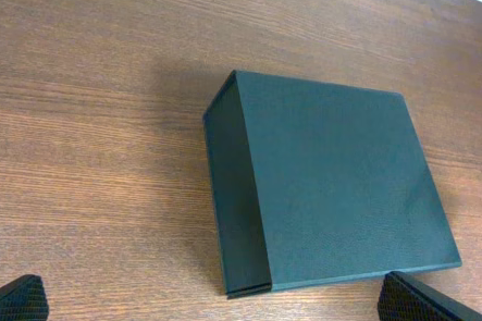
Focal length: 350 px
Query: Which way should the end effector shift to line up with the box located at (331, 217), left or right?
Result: right
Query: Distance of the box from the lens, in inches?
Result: 11.1
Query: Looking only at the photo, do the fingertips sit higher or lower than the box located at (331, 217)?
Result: lower
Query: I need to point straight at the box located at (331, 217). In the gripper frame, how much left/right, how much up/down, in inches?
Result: 3.6 to the right; 3.4 down
